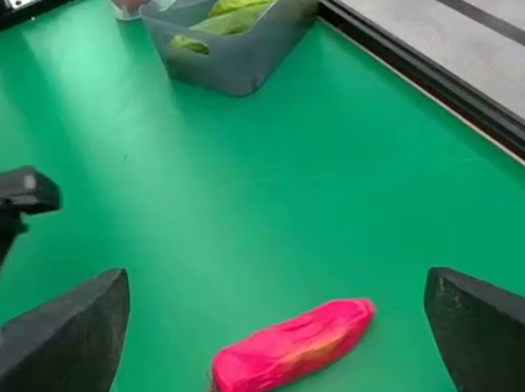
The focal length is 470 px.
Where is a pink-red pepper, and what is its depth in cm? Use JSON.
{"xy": [292, 346], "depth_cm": 31.1}
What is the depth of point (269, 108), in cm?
49.6
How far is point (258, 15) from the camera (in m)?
0.524
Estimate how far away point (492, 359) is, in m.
0.084
